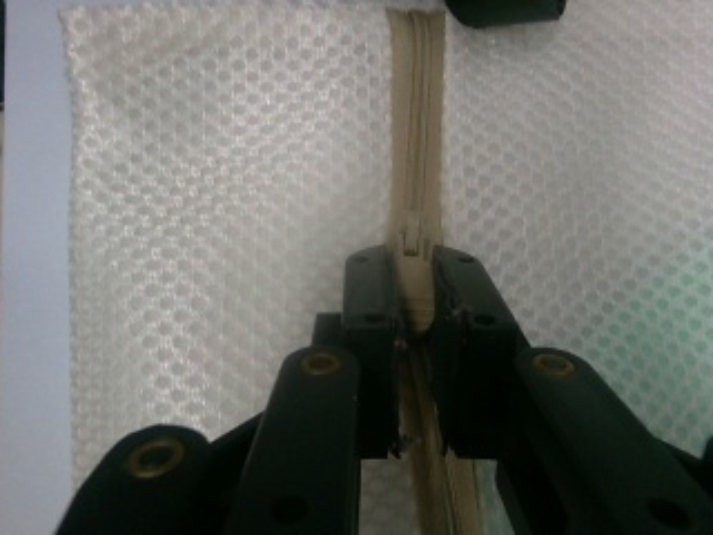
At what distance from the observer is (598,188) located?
12.1 centimetres

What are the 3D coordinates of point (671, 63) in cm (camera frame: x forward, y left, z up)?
(12.5, -8.3, 5.3)

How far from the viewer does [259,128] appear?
0.379ft

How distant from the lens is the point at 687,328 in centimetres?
11.6

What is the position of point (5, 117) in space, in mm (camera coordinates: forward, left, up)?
(118, 86, 37)

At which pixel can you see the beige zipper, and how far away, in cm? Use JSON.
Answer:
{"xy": [415, 110], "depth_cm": 11.4}

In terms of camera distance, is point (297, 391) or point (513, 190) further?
point (513, 190)

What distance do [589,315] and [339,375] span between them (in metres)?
0.077

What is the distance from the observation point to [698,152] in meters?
0.122

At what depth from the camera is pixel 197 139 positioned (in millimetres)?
115

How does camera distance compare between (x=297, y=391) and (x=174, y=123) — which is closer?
(x=297, y=391)

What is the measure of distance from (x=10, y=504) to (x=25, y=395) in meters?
0.025

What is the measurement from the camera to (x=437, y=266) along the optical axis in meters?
0.091

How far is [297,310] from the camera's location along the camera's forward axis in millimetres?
114

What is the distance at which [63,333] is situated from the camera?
0.115 metres

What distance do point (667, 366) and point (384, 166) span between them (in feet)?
0.275

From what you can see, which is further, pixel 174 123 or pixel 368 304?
pixel 174 123

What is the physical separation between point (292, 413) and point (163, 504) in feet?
0.056
